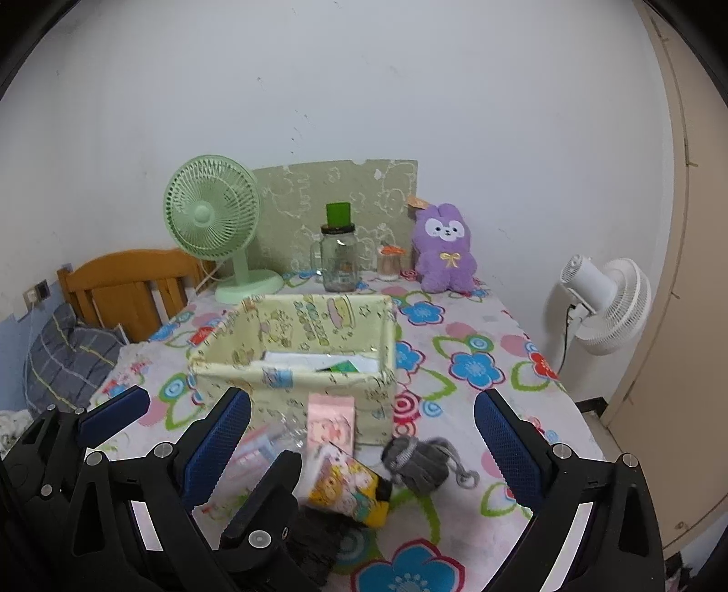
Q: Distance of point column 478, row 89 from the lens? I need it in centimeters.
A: 49.1 cm
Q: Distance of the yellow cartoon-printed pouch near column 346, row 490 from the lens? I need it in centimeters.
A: 17.6 cm
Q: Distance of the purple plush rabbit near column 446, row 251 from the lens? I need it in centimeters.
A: 56.8 cm
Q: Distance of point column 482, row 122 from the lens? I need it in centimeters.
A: 53.5 cm
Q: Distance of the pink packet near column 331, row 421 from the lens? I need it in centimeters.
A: 22.4 cm
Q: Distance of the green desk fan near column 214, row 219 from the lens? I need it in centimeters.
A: 44.7 cm
